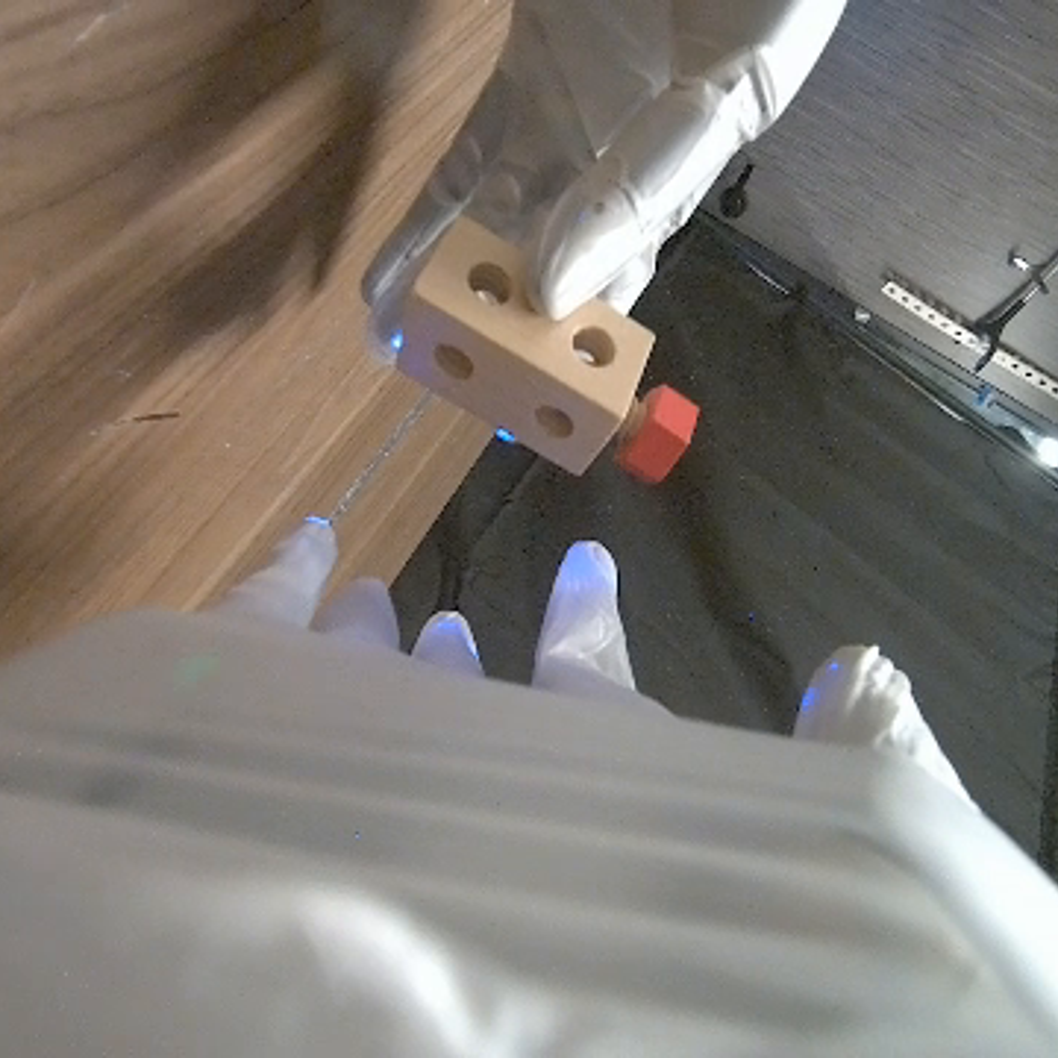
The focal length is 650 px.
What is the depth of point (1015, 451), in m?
1.067
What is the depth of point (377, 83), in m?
0.244
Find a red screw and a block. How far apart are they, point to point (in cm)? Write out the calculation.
Red screw: pixel (659, 433), depth ≈ 18.3 cm
Block: pixel (527, 351), depth ≈ 16.7 cm
Offset in the image plane ≈ 4.1 cm
Depth offset = 18.3 − 16.7 = 1.6 cm
Straight-line distance = √(offset in the image plane² + depth offset²) = √(4.1² + 1.6²) = 4.4 cm
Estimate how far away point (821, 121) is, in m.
1.847
